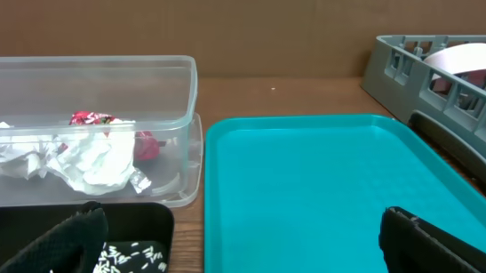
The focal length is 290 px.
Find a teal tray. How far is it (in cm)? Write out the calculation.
Location: (315, 187)
Edge pixels: (204, 194), (479, 194)
Apparent size = 479 - 204 = 275 px
Physical size ≈ 30.4 cm
Depth = focal length × physical size / apparent size = 290 × 30.4 / 275 = 32.1 cm
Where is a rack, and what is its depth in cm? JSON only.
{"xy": [421, 70], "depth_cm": 44.2}
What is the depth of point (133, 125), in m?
0.257
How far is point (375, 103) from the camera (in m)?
0.538
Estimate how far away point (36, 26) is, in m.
0.543
